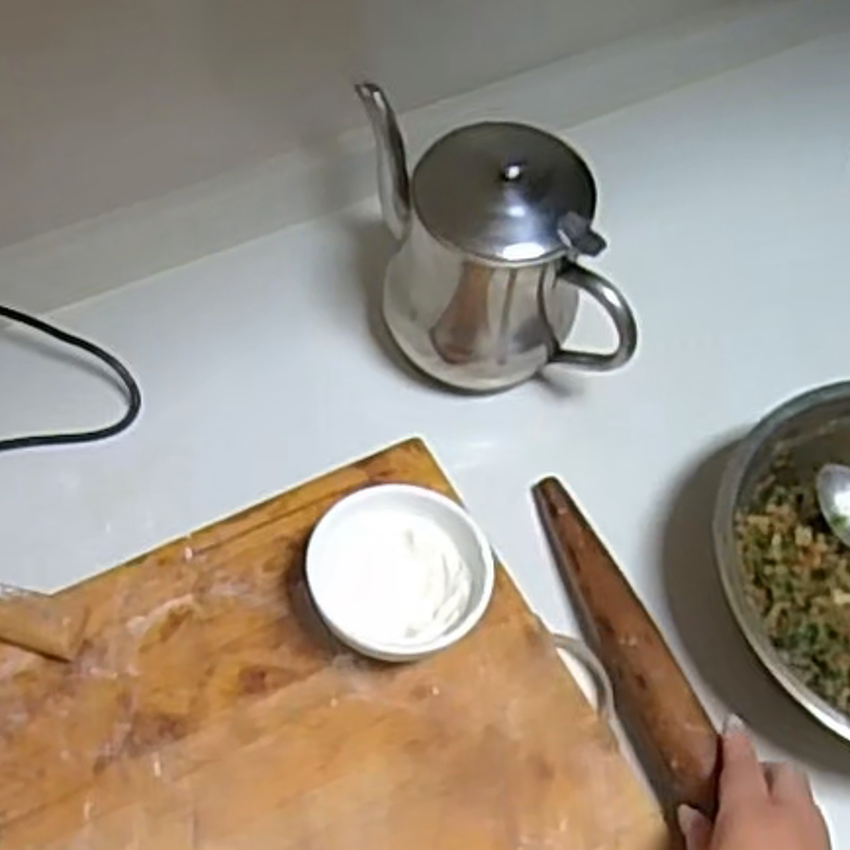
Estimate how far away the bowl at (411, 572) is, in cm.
61.2
